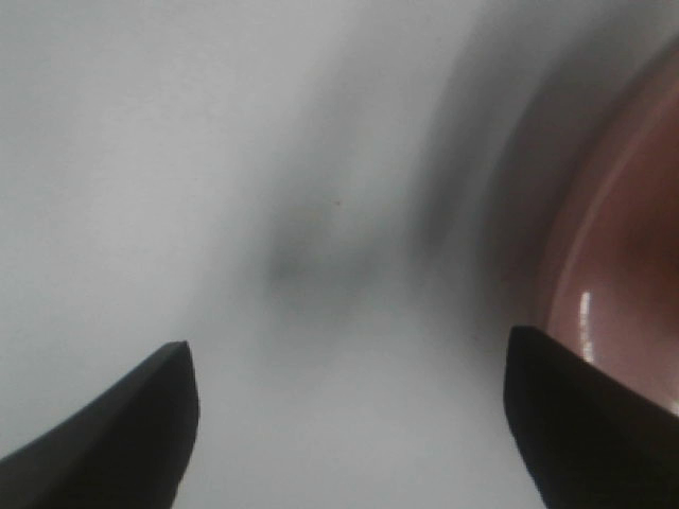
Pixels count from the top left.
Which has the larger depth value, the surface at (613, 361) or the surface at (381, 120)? surface at (613, 361)
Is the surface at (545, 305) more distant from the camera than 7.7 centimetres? Yep
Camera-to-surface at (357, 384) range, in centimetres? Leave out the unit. 18.3
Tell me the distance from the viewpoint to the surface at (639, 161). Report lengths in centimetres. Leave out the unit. 15.7
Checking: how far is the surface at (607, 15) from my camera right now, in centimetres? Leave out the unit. 14.6
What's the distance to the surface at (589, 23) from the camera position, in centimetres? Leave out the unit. 14.7
